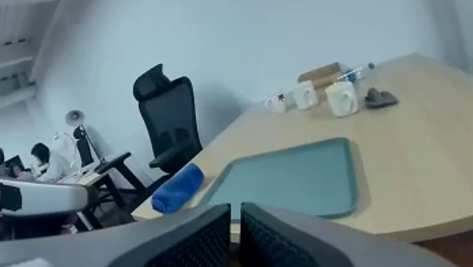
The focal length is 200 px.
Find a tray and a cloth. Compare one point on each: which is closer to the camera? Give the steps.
Tray: pixel (298, 176), depth ≈ 40.9 cm
Cloth: pixel (177, 188), depth ≈ 49.2 cm
Comparison: 40.9 < 49.2
Answer: tray
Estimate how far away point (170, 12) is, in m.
1.330
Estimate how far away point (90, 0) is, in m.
1.611
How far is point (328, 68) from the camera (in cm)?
104.1
